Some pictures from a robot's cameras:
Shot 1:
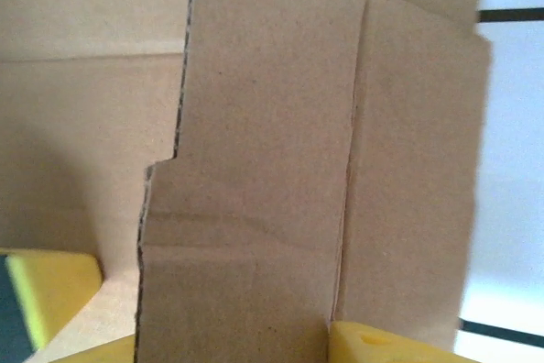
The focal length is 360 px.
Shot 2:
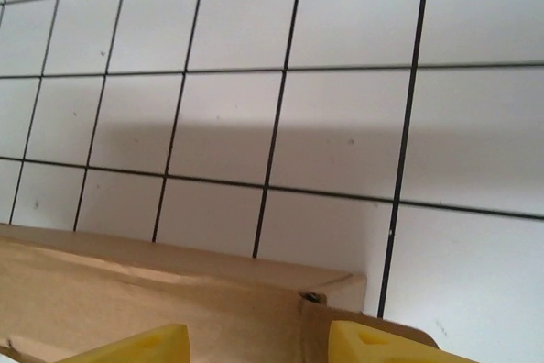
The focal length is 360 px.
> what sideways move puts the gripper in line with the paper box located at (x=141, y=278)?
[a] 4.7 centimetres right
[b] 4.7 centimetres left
b
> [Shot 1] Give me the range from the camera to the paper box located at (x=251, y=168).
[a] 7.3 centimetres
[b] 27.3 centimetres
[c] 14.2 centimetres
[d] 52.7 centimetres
a
